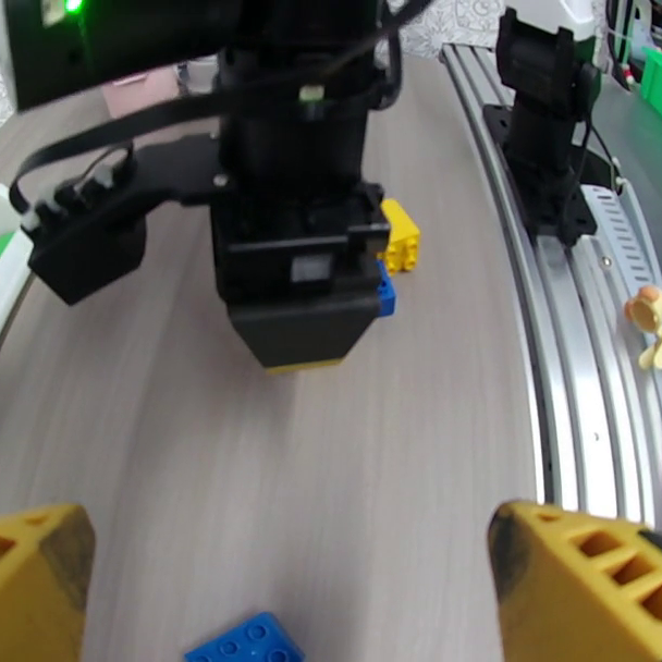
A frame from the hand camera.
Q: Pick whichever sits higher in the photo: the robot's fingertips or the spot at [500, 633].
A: The robot's fingertips
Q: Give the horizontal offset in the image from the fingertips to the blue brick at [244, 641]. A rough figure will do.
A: 2 cm to the left
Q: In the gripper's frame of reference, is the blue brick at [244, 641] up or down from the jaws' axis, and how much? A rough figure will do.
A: 12 cm down
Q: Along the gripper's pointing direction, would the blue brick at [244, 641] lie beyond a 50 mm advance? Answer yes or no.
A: No
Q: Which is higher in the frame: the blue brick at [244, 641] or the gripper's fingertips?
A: The gripper's fingertips
